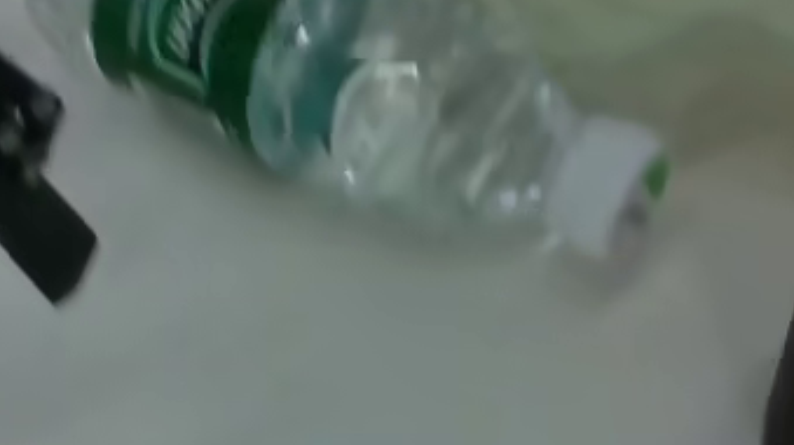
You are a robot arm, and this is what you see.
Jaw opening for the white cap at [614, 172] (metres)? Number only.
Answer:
0.024
